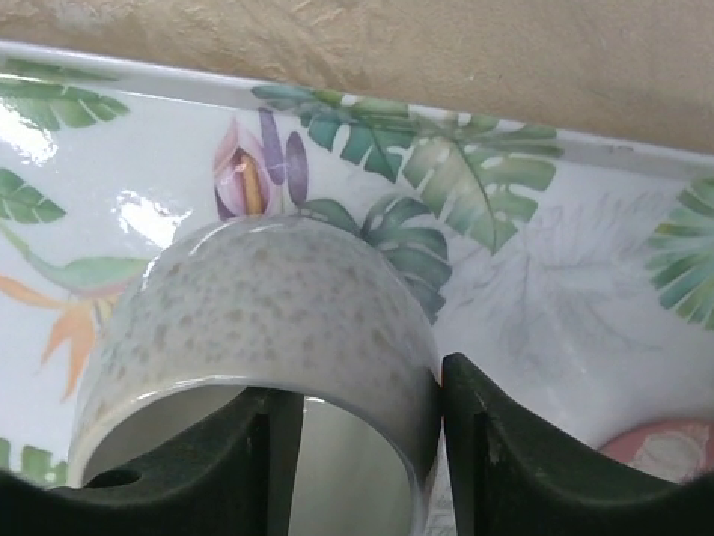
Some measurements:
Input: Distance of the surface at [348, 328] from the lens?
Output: ~0.123 m
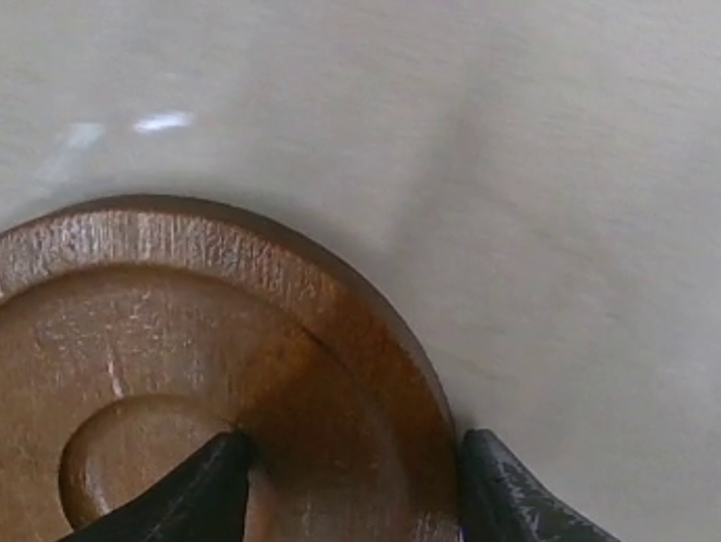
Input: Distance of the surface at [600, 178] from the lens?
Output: ~0.133 m
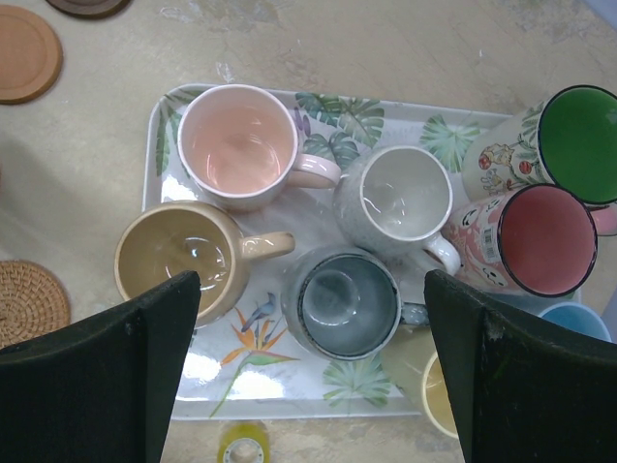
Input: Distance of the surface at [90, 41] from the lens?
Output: ~0.365 m
